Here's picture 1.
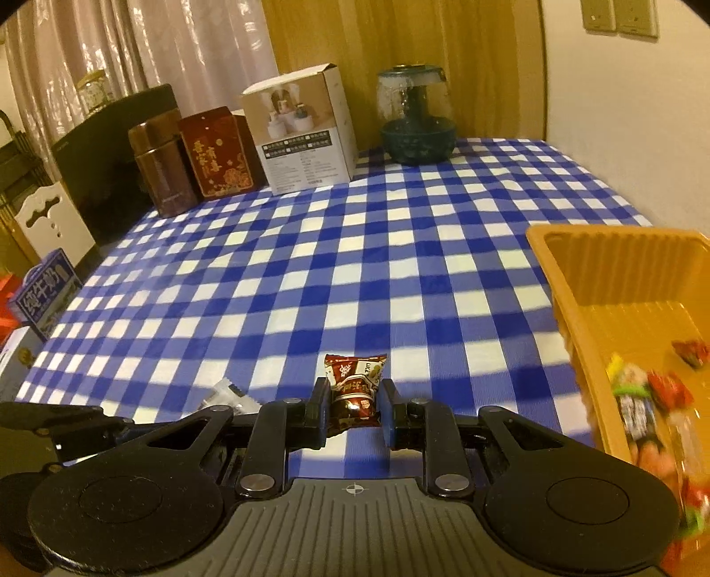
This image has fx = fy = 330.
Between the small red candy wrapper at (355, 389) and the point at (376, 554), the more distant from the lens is the small red candy wrapper at (355, 389).
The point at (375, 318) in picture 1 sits 27.0cm from the camera.
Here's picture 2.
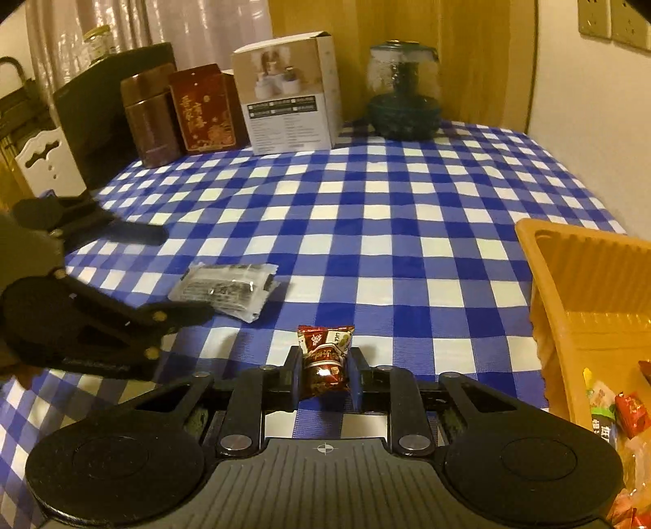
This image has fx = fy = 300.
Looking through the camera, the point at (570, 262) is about 16.8cm away.
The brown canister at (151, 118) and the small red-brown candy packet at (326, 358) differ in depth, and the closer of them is the small red-brown candy packet.
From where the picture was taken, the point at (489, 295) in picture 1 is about 26.5cm away.
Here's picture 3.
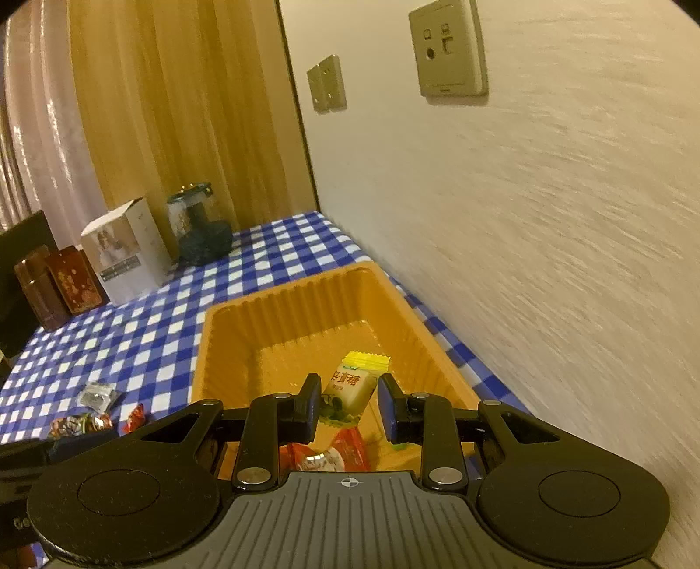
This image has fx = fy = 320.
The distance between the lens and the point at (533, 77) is 14.1cm.
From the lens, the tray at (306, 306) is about 38.9cm away.
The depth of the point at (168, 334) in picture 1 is 30.6cm.
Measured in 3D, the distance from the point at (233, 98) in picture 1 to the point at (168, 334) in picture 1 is 134.8cm.
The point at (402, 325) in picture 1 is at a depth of 25.9cm.
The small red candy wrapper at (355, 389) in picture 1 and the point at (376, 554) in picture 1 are 9.9cm apart.
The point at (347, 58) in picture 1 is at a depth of 46.4cm.
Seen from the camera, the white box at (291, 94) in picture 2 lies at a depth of 37.9cm.
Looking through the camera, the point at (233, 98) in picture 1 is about 119.7cm away.
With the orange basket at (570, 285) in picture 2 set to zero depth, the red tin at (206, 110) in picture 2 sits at 25.9cm.
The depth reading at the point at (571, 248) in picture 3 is 17.1cm.
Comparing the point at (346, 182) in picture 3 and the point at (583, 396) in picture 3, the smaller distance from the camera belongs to the point at (583, 396) in picture 3.
